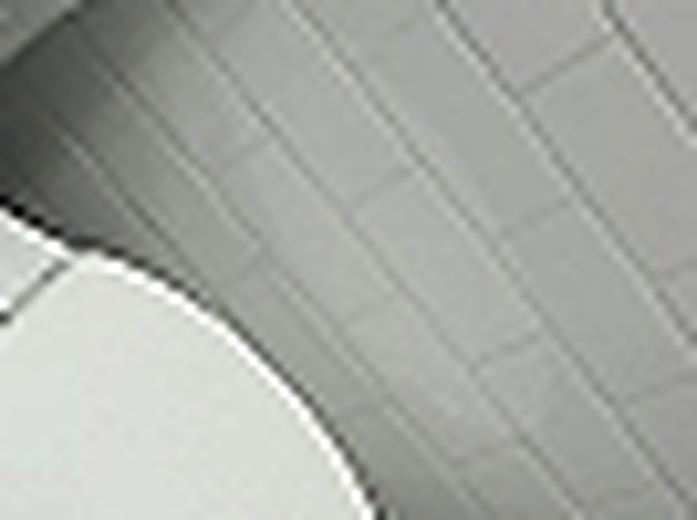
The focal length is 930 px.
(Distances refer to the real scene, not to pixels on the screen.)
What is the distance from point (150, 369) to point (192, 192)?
15.2 cm

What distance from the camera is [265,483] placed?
678 millimetres

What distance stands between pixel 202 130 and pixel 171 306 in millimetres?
134

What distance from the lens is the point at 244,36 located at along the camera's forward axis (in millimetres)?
644

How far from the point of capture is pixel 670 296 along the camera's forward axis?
60.8 centimetres

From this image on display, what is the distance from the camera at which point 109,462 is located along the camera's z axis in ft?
1.96

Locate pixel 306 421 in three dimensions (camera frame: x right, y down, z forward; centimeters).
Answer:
(-3.3, 12.7, 73.1)

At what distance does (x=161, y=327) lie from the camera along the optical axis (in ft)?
2.19

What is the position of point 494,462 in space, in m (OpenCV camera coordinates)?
(0.117, 0.164, 0.751)

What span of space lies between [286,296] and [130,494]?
208 mm

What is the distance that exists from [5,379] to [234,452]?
17.6cm

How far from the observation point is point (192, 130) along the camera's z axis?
0.70 meters

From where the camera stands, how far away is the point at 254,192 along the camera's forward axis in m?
0.70

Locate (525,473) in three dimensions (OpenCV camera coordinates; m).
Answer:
(0.140, 0.170, 0.742)

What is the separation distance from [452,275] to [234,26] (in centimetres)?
23.1

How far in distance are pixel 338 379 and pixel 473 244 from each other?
7.21 inches

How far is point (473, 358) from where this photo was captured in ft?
2.28

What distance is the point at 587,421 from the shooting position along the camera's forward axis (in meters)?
0.70

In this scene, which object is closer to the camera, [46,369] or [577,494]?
[46,369]

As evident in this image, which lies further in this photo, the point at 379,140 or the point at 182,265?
the point at 182,265
